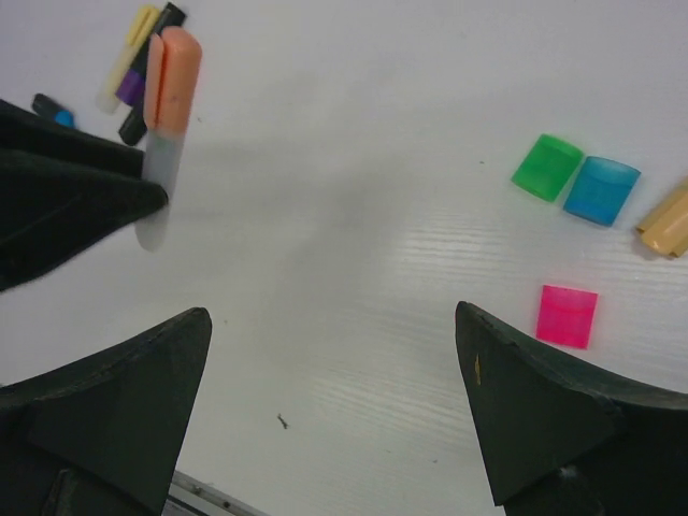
### State the distance between the gripper fingertips and the yellow pen at pixel (146, 16). Use cm.
40.3 cm, roughly.

### how far the orange pen cap at pixel (175, 53) from gripper fingers
Use cm.
My estimate: 13.9 cm.

### Which way must you shift to be aligned with the green cap at pixel (553, 160): left or right?
right

### How far must the jaws travel forward to reach the level of the green cap at pixel (553, 160) (cm)?
That'd be 10.7 cm.

